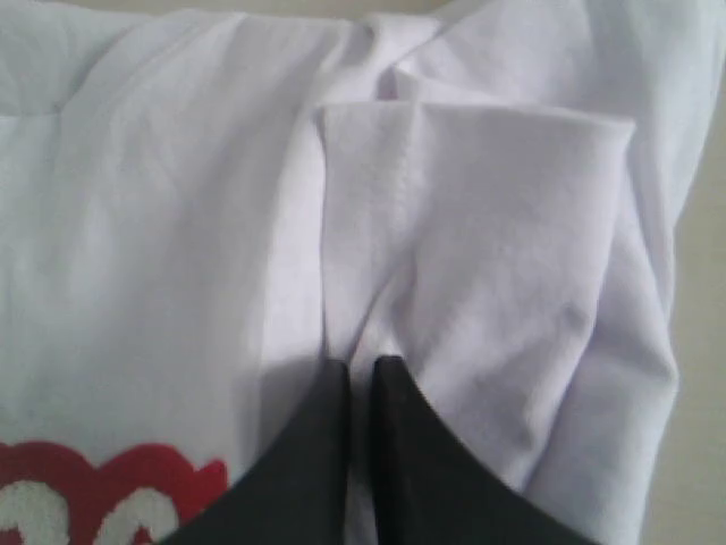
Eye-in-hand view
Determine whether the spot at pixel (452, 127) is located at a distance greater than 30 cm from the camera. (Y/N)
N.
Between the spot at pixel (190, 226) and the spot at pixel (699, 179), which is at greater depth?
spot at pixel (190, 226)
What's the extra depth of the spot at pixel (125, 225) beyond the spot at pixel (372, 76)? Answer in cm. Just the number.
2.8
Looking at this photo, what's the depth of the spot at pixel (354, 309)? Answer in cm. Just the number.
13.4
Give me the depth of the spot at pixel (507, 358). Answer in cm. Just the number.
12.4
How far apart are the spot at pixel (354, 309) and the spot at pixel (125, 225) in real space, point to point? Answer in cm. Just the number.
8.1
